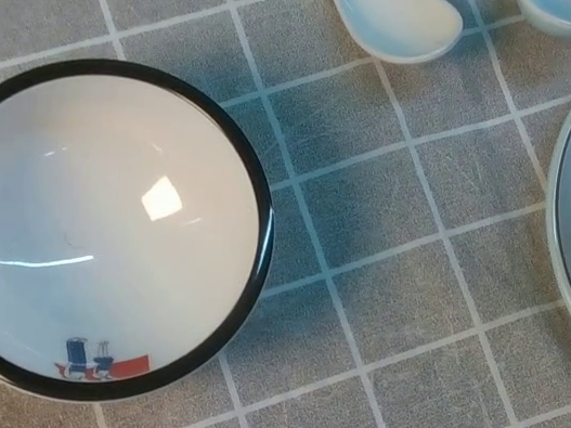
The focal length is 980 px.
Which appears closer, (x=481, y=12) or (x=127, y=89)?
(x=127, y=89)

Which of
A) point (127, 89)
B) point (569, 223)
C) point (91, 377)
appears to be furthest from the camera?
point (569, 223)

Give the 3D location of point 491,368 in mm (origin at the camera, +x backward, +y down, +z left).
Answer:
(-367, 59, -78)

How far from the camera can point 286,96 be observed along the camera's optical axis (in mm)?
394

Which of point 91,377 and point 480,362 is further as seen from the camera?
point 480,362

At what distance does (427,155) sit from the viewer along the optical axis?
39.0 centimetres

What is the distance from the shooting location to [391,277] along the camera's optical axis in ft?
1.23

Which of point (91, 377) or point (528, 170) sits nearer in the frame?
point (91, 377)

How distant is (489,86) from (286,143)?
87mm

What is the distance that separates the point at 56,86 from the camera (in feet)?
1.10

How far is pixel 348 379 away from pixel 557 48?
16.5cm

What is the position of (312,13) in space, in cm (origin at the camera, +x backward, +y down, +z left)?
(-40.5, -8.1, -1.1)

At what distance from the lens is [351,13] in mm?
396

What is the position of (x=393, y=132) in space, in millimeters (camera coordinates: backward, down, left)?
(-393, -32, -43)

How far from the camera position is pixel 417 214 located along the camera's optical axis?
15.08 inches

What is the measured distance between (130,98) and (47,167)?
0.04m

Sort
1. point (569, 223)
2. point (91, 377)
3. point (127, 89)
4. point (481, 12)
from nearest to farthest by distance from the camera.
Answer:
1. point (91, 377)
2. point (127, 89)
3. point (569, 223)
4. point (481, 12)

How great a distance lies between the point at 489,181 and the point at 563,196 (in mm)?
31

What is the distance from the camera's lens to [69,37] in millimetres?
396

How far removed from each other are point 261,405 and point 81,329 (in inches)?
2.91

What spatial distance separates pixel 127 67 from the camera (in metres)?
0.34

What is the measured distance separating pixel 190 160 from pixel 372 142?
0.09 meters

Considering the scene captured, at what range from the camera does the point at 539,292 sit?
1.235 feet
